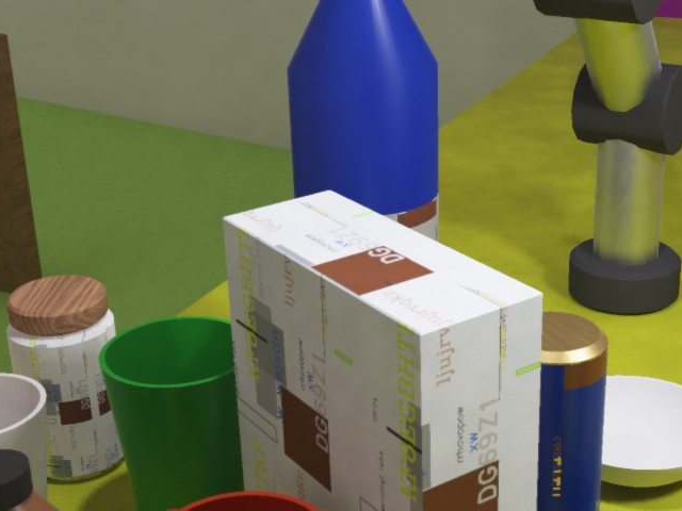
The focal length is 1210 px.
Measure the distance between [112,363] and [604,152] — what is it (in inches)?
16.54

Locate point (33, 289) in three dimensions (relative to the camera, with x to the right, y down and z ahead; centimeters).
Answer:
(-18.3, 2.0, 72.2)

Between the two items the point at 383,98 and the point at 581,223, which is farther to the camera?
the point at 581,223

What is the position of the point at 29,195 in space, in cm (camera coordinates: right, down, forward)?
(-73.1, -14.1, 284.8)

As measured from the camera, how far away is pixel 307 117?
2.255 ft

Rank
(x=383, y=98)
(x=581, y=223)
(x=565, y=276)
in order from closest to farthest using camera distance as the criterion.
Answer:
(x=383, y=98), (x=565, y=276), (x=581, y=223)

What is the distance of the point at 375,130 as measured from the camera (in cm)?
67.6

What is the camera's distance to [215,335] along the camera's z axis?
0.680 metres

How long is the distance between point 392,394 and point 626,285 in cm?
46.2

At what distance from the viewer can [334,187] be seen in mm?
693

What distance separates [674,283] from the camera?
91.6 cm

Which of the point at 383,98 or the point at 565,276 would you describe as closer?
the point at 383,98

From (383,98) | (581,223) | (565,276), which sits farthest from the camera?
(581,223)

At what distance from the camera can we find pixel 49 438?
0.718 metres

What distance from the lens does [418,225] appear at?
2.327 feet

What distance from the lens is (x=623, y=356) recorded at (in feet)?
2.807

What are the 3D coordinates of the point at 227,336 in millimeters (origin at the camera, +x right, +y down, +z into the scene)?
(-63, 45, 676)

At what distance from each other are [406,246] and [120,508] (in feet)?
0.909

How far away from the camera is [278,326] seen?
555mm

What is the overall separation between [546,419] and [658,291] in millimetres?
351

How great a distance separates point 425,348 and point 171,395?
0.639ft

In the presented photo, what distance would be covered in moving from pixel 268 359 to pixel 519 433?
5.18 inches
